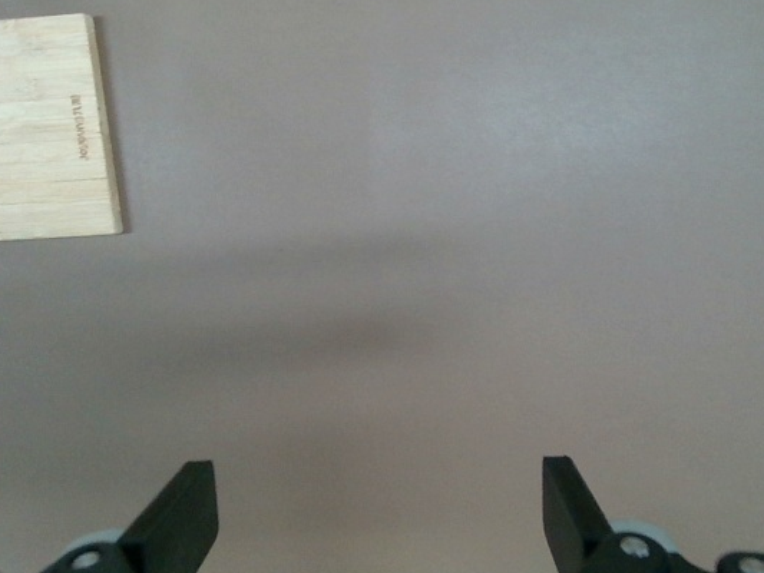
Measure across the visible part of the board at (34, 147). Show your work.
Physical span ≈ 23.8 cm
Edges: (27, 19), (39, 237)
Span in the image = sqrt((39 - 27)^2 + (237 - 19)^2) = 218 px
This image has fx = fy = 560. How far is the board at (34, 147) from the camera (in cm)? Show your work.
Distance = focal length * physical span / span in the image = 560 * 23.8 / 218 = 61.1 cm
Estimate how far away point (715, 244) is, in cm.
58.8
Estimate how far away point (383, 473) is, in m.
0.664
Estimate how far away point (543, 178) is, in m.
0.593
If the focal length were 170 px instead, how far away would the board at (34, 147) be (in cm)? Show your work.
Distance = focal length * physical span / span in the image = 170 * 23.8 / 218 = 18.6 cm
